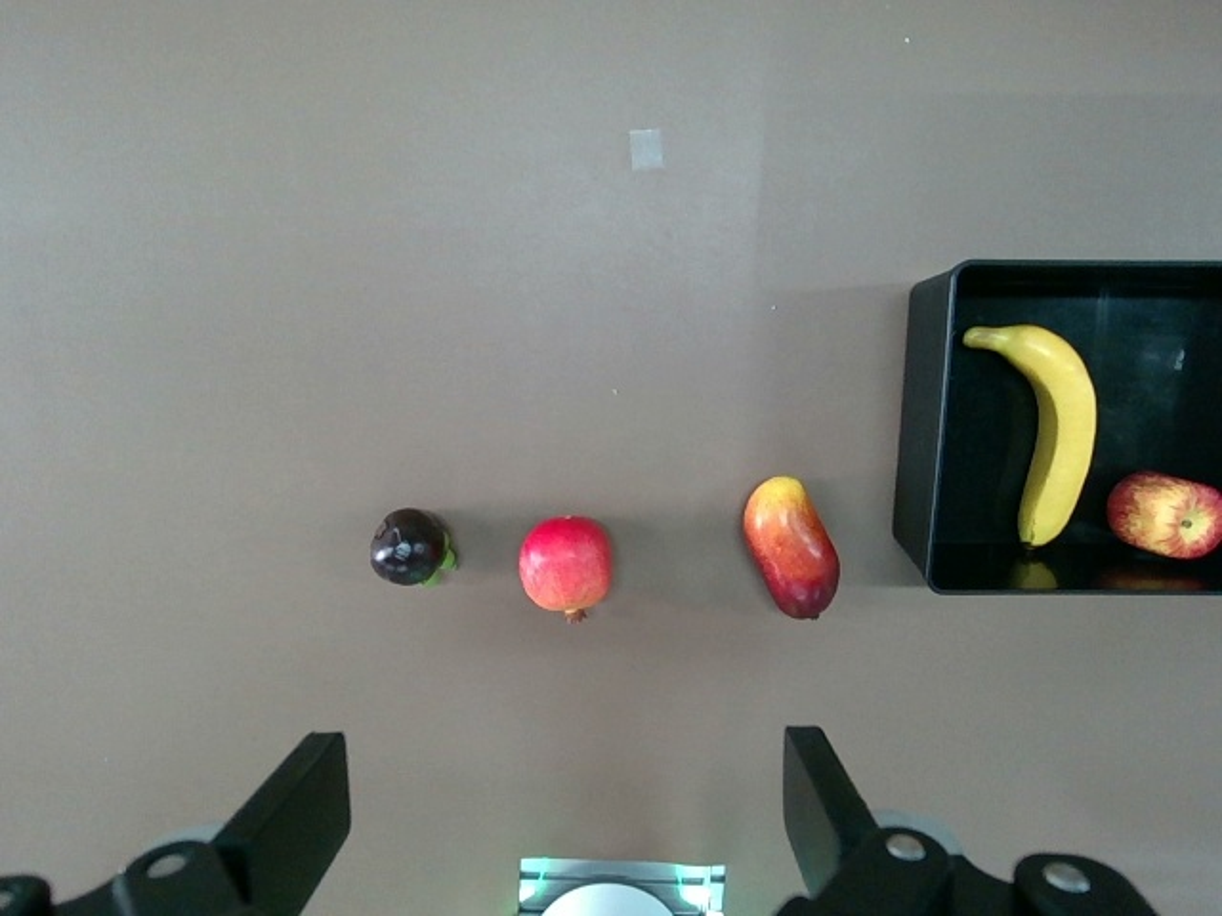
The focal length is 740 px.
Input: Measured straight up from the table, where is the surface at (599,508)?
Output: 0.000 meters
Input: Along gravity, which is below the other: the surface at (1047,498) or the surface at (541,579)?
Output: The surface at (1047,498)
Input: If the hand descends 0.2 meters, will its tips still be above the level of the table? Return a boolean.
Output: True
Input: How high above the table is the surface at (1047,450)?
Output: 0.028 meters
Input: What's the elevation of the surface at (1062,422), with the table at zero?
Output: 0.036 meters
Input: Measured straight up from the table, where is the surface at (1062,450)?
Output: 0.038 meters
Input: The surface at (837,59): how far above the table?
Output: 0.000 meters
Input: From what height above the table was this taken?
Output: 0.619 meters
